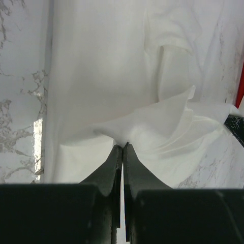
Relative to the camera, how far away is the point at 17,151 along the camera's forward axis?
176mm

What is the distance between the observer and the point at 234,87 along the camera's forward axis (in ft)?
1.326

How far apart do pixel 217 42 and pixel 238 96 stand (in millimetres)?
150

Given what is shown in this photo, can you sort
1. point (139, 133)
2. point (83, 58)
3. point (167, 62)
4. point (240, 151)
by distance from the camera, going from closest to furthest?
1. point (139, 133)
2. point (83, 58)
3. point (167, 62)
4. point (240, 151)

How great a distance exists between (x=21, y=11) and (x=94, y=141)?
0.130 m

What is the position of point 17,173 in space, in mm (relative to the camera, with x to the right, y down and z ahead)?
(-96, 47, 182)

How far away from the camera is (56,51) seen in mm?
173

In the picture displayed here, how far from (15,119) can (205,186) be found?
1.404 ft

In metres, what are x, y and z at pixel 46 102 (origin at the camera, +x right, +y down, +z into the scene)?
(-0.068, -0.018, 0.181)

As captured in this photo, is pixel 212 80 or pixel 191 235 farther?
pixel 212 80

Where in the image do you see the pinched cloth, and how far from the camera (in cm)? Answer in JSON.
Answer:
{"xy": [127, 133], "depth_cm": 15.1}

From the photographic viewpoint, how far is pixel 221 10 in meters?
0.305

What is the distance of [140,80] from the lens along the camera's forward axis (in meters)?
0.238

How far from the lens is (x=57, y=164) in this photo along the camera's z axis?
19.9cm

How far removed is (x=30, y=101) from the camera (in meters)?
0.172

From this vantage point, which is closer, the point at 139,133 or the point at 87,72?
the point at 139,133

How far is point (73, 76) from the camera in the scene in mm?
189

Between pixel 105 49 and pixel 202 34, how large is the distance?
17.6 centimetres
